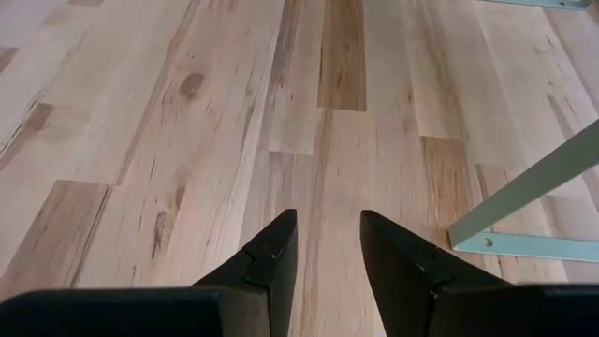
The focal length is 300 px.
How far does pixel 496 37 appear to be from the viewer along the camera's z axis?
1.099 feet

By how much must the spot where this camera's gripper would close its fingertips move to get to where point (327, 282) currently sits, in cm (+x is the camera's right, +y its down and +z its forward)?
(0.4, 5.4, 8.4)

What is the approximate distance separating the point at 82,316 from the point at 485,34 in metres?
0.415

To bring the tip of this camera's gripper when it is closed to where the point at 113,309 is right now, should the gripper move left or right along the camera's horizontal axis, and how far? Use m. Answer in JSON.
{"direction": "left", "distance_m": 0.033}

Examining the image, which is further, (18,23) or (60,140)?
(18,23)

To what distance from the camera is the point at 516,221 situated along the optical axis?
0.224 m

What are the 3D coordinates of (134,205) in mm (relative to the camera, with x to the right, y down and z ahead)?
(-117, 25, 207)

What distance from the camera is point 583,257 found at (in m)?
0.214

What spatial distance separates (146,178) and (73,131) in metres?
0.074

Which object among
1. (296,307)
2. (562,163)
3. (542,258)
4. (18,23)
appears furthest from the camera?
(18,23)

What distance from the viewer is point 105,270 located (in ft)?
0.608

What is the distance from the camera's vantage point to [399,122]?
10.35 inches

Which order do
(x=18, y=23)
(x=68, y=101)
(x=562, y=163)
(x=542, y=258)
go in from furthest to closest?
(x=18, y=23) → (x=68, y=101) → (x=542, y=258) → (x=562, y=163)

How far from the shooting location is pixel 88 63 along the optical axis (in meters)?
0.265

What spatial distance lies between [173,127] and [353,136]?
145 mm

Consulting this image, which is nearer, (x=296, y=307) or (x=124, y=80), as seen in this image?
(x=296, y=307)

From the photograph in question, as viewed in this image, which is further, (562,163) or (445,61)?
(445,61)

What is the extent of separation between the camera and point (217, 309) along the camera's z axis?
35 mm

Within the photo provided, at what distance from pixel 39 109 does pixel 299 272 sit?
24.0 centimetres

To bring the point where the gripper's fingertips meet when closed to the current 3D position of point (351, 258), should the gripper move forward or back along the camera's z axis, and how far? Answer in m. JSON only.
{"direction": "forward", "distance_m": 0.092}

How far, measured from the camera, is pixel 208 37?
0.295 m

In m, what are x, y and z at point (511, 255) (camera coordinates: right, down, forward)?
(0.145, 0.061, 0.211)

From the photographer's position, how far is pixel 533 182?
0.470 feet

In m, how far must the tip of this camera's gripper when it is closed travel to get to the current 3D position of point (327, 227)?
0.104

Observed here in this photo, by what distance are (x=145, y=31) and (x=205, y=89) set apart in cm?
9.9

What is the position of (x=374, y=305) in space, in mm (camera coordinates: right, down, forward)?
(44, 85, 188)

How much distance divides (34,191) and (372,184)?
0.239 metres
